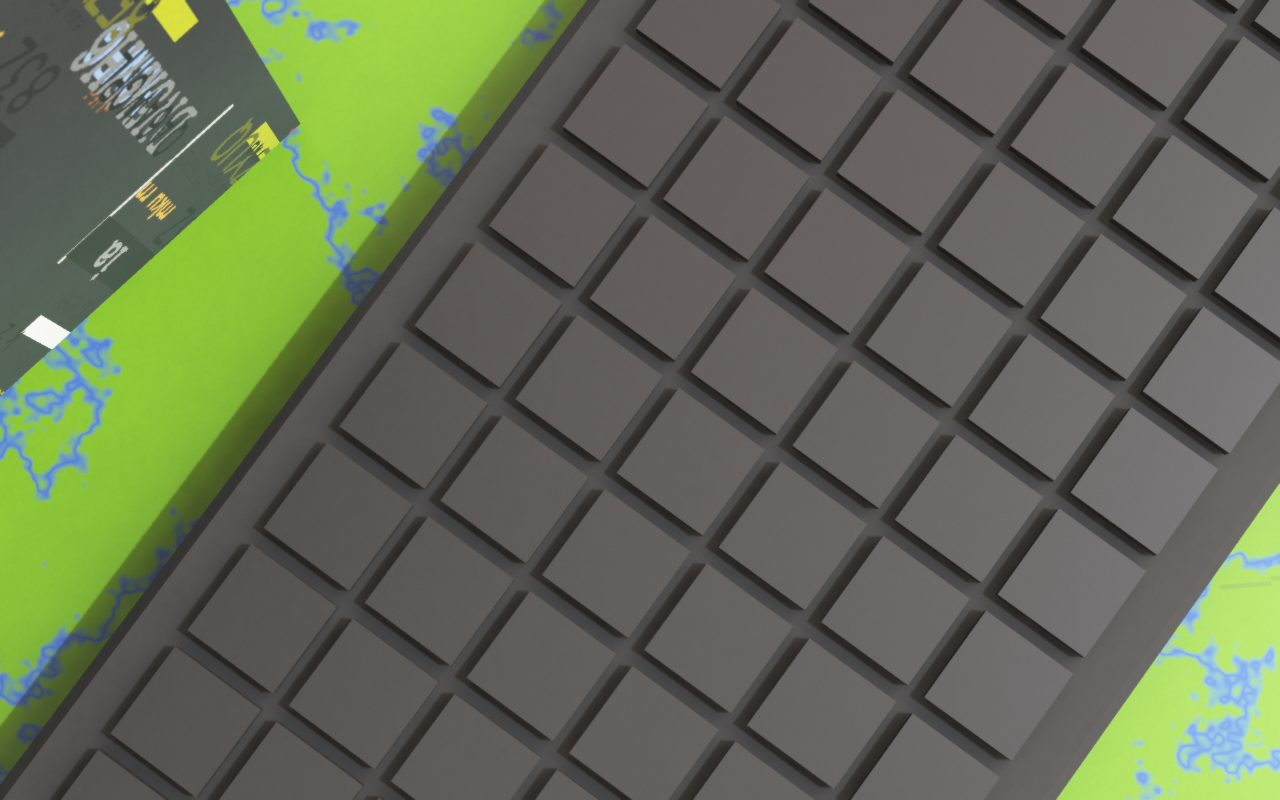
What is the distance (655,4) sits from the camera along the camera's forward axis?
0.402m

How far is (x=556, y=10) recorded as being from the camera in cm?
41.9

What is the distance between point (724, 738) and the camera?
0.394 meters

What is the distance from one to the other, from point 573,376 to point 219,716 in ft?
0.241

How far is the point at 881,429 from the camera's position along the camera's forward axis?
1.298 ft

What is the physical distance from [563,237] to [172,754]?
0.319ft

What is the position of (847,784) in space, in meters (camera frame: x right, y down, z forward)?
(0.031, 0.058, 0.393)

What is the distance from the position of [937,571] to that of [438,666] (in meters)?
0.077

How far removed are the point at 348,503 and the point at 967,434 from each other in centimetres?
9.4

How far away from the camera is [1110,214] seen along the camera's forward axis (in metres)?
0.402

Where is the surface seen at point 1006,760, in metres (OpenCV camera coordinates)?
(0.055, 0.054, 0.394)

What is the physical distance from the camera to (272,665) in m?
0.392

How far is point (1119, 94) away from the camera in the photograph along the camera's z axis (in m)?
0.404

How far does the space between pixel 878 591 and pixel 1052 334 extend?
48 mm

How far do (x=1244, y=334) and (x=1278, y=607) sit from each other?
0.044m

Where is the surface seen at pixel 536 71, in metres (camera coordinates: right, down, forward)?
(-0.016, -0.051, 0.406)

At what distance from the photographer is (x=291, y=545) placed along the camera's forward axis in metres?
0.394

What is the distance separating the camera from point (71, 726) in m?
0.394
